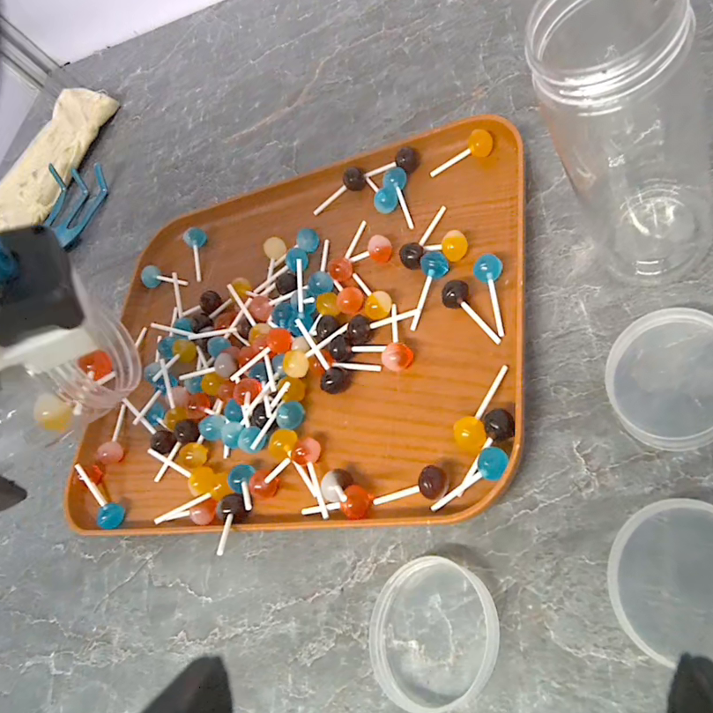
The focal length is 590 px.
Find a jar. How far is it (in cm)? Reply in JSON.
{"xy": [619, 77], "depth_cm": 18.2}
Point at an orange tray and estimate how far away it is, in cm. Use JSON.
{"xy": [378, 427], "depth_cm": 30.6}
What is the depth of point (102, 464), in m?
0.392
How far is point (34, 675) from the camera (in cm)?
34.7
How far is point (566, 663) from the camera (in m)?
0.228
